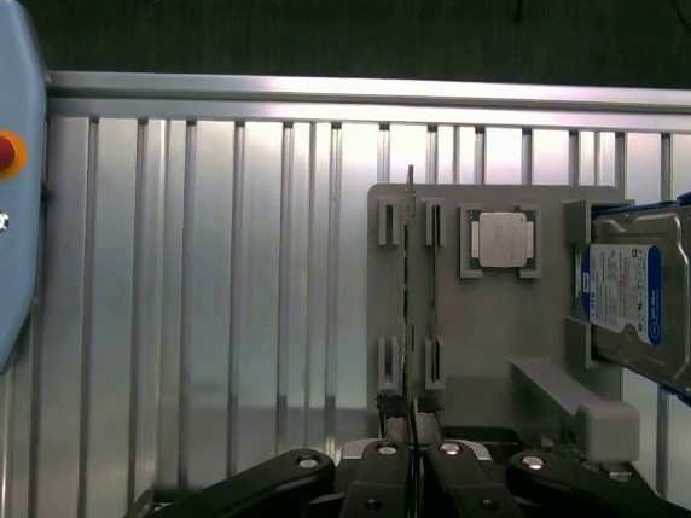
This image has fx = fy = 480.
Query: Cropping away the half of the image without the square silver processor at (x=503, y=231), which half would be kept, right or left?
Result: Right.
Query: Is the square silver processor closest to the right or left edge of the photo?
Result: Right.
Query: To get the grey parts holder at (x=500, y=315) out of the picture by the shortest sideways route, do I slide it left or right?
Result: Right.
